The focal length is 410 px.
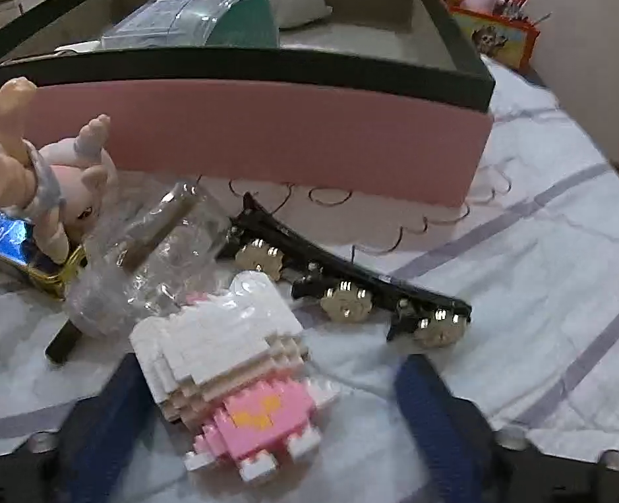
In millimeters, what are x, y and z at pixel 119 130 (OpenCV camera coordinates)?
(-78, -51, 151)

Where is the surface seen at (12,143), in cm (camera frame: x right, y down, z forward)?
(-8.1, -3.1, 8.8)

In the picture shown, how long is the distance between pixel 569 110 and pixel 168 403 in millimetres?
1723

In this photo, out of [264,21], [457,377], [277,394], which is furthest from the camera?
[264,21]

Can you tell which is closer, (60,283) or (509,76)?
(60,283)

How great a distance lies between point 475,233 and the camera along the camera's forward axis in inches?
6.01

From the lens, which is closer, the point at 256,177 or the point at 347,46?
the point at 256,177

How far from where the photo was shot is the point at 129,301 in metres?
0.114

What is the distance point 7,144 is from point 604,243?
0.234 meters

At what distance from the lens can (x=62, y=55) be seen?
5.01 inches

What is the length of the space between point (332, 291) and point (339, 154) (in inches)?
2.26

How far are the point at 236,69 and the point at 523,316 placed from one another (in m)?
0.132

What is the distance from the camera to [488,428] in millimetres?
78

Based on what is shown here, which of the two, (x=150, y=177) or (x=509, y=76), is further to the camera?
(x=509, y=76)

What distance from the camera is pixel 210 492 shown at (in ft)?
0.288

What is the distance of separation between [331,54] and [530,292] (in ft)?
0.361

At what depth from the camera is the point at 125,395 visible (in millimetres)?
85

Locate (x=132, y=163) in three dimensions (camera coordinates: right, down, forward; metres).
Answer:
(-0.077, -0.039, 0.164)

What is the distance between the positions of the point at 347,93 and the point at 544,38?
146.2cm

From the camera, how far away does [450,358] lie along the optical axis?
0.384 feet

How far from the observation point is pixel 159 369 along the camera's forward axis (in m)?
0.090

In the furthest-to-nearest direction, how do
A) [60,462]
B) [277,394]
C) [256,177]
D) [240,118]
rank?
1. [256,177]
2. [240,118]
3. [277,394]
4. [60,462]

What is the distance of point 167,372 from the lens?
0.089 meters
